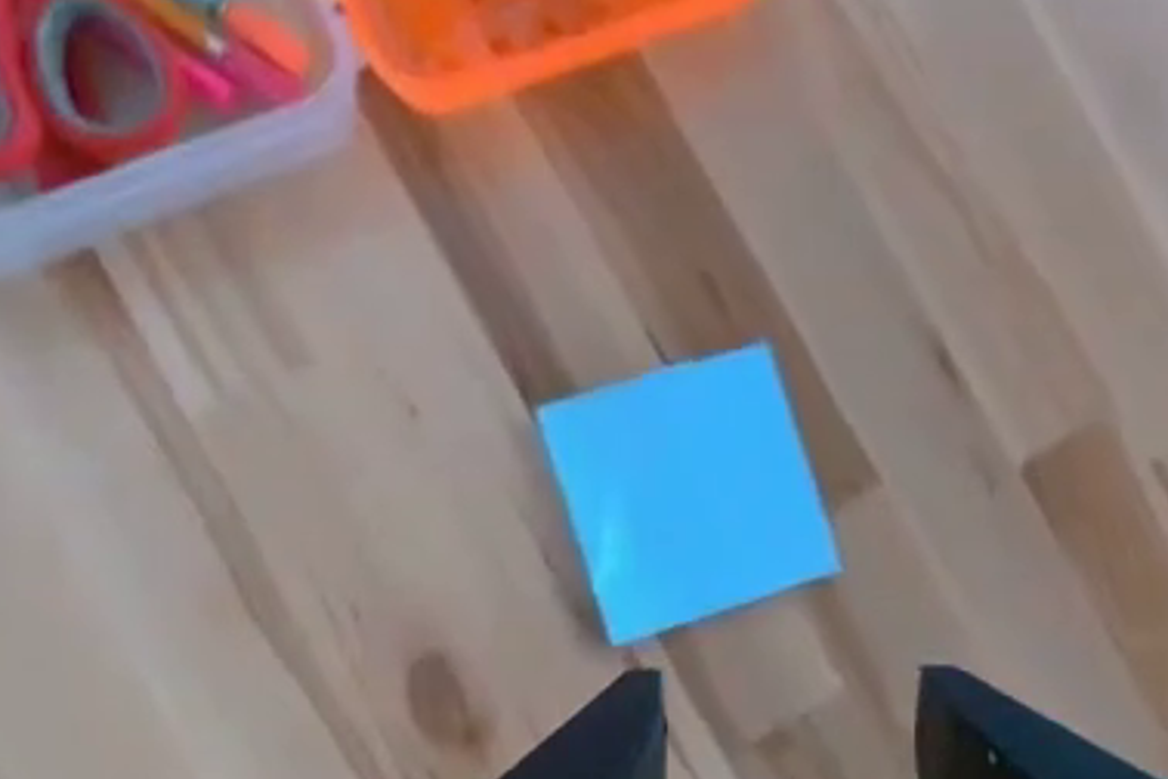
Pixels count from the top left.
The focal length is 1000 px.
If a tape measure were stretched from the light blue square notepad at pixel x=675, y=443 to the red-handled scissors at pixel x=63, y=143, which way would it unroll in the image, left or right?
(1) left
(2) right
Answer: (1) left
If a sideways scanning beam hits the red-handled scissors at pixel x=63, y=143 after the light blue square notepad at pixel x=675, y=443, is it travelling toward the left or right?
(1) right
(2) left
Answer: (2) left
